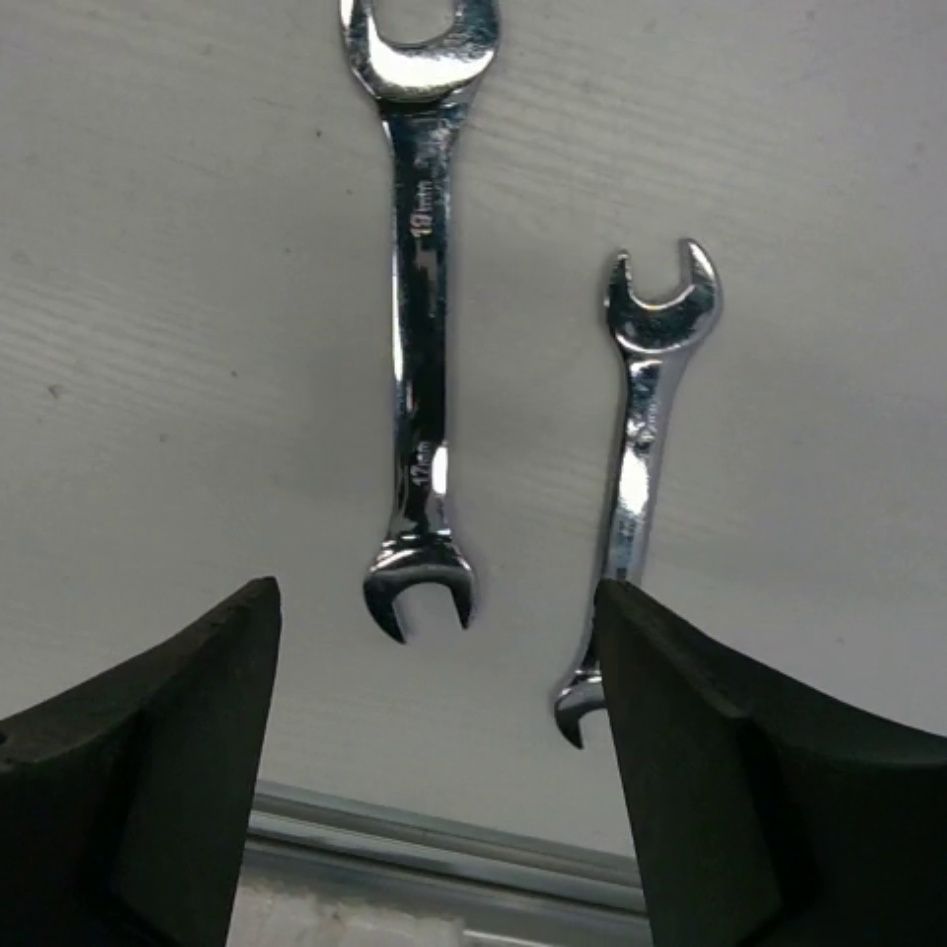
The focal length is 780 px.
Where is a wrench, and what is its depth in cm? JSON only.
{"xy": [421, 83], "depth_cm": 19.0}
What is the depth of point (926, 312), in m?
0.213
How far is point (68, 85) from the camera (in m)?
0.188
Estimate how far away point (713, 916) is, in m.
0.085
